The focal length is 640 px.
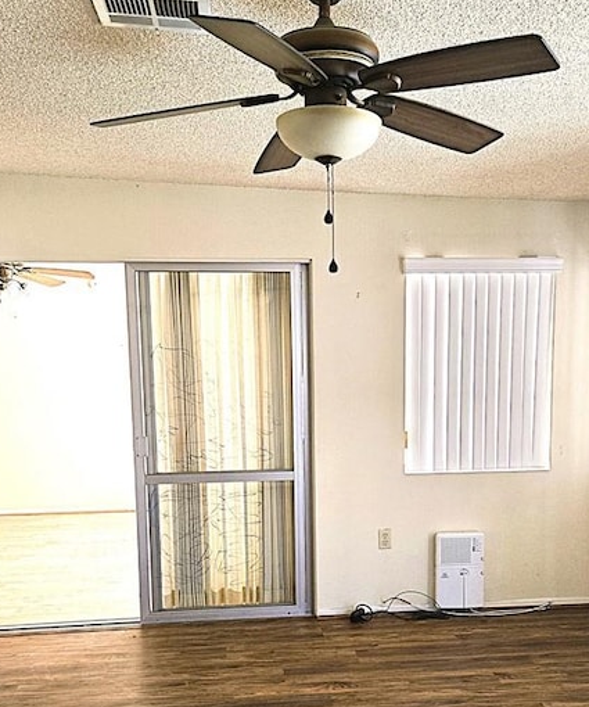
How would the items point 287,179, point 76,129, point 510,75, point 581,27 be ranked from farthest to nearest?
point 287,179 → point 76,129 → point 581,27 → point 510,75

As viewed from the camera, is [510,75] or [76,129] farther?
[76,129]

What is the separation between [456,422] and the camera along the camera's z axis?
3877 millimetres

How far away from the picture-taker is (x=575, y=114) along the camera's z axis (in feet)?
8.54

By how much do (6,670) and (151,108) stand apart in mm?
2809

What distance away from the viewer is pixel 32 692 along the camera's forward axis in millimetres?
2994

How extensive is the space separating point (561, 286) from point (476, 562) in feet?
5.78

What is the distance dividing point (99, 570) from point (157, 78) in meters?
3.71

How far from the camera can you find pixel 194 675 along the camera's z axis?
3104mm

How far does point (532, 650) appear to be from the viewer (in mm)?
3279

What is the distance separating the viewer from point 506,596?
3882 mm

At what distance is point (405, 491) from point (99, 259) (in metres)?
2.25

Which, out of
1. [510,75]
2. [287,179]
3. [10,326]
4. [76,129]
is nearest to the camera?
[510,75]

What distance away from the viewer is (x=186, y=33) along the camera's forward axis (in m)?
2.01

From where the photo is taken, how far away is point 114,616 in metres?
3.90

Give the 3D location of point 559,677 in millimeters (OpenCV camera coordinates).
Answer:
(1289, 1575, 2987)

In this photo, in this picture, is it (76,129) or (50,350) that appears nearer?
(76,129)

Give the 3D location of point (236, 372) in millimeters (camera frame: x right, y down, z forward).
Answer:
(-347, 120, 3881)

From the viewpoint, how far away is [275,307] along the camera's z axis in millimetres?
3889

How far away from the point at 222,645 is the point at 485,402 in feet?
6.84

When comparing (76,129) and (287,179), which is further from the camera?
(287,179)

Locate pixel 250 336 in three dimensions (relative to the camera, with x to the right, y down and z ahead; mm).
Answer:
(-263, -96, 3881)

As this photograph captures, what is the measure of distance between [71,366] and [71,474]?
1.11 meters
